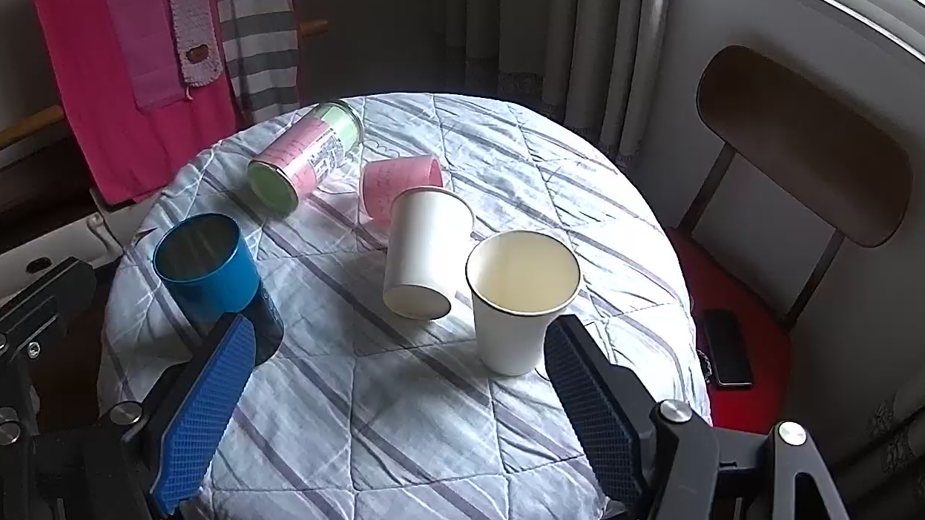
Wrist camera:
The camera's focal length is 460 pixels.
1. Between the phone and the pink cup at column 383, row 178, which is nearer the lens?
The pink cup.
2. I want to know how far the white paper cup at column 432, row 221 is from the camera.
34.6cm.
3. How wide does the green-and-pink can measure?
6.3cm.
